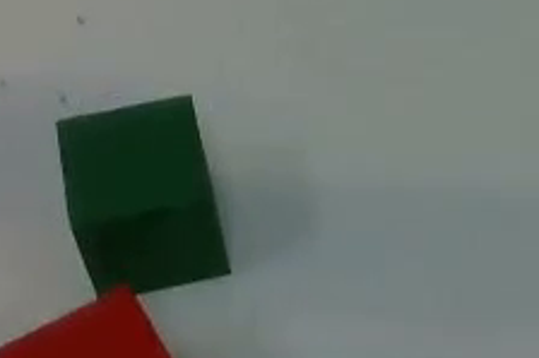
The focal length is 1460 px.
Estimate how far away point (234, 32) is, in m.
0.629
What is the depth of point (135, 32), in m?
0.628
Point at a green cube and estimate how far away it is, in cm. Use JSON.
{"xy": [143, 215], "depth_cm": 51.3}
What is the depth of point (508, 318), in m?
0.542
